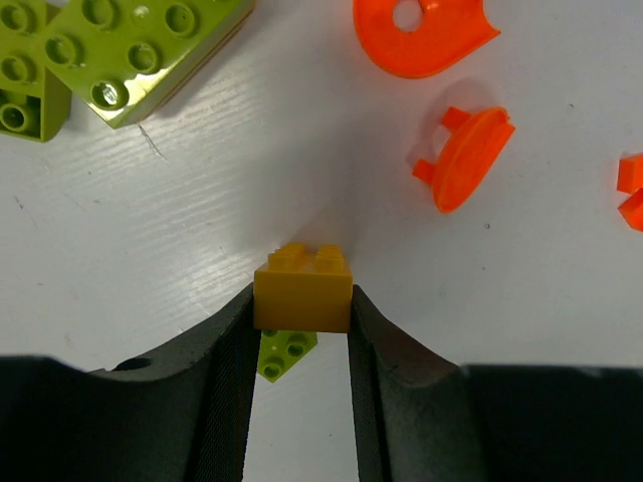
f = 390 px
### Trimming one side off the image so that the lime-green studded brick @ column 34, row 99 stays in, which side goes, the right or left?
Right.

### Reading the objects left to right like words in a sentence, does the yellow brick @ column 302, row 288 come after or before the lime-green studded brick @ column 34, row 99?
After.

### When handing tools across in bottom-to-top image order, which of the lime-green studded brick @ column 34, row 99 or the yellow brick @ column 302, row 288 passes over last?
The lime-green studded brick.

